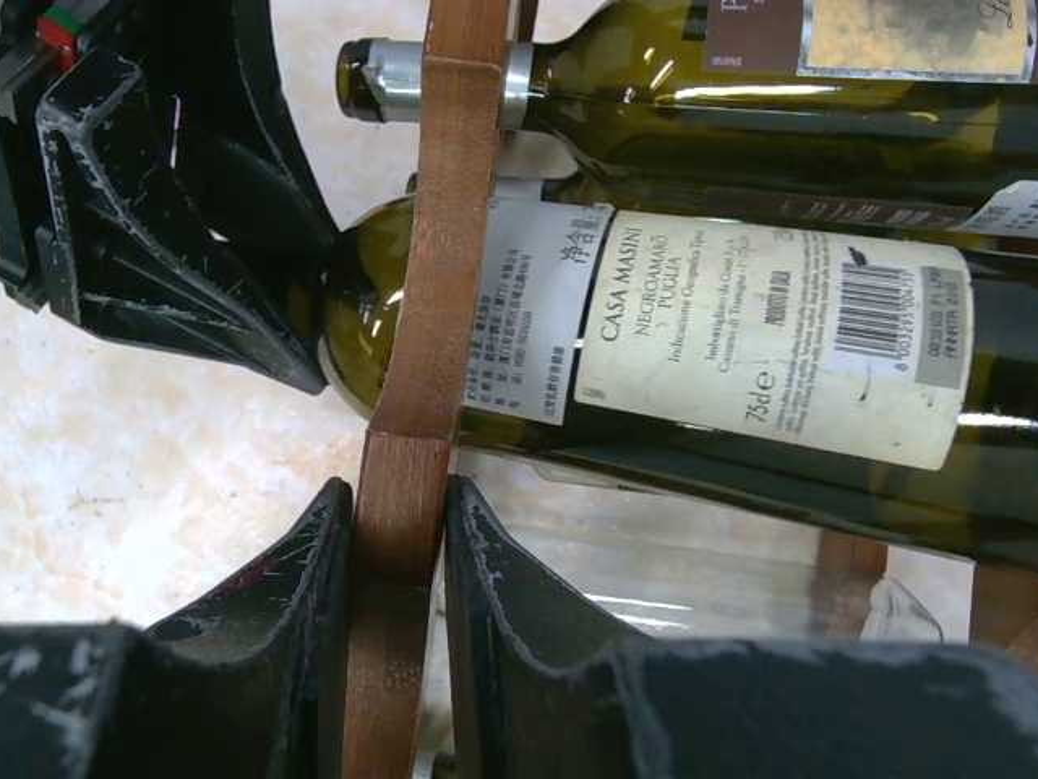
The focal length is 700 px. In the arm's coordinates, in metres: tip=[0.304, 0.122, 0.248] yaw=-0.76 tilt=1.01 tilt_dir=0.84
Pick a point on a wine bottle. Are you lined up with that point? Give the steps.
Wine bottle: at (844, 382)
Going straight down, the gripper lands at: (403, 491)
Offset right in the picture ≈ 0.097 m
Offset up in the picture ≈ 0.024 m
Picture right, in the arm's axes = (cos(yaw), sin(yaw)) = (cos(-0.76), sin(-0.76)) = (0.725, -0.689)
Picture up, in the arm's axes = (-sin(yaw), cos(yaw)) = (0.689, 0.725)
Move = offset right · picture right + offset up · picture up = 0.097 · (0.725, -0.689) + 0.024 · (0.689, 0.725) = (0.087, -0.049) m
Target = tip + move = (0.304, 0.122) + (0.087, -0.049) = (0.391, 0.073) m
Length of the move = √(0.087² + (-0.049)²) = 0.100 m
Lined up (within 0.02 m)? 0.100 ≥ 0.02, so no
